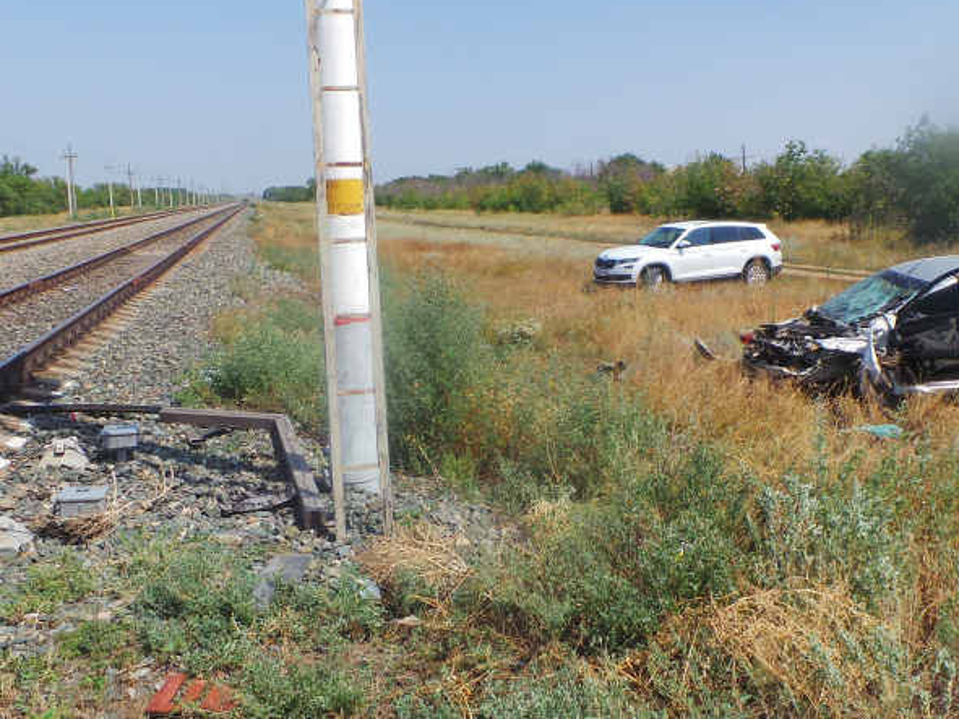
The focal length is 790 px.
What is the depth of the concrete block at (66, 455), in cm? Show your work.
Edge pixels: (40, 459), (88, 461)
True size ≈ 37.1 cm
Size in the image = sqrt((88 - 40)^2 + (461 - 459)^2) = 48 px
Depth = focal length * true size / size in the image = 790 * 37.1 / 48 = 610.6 cm
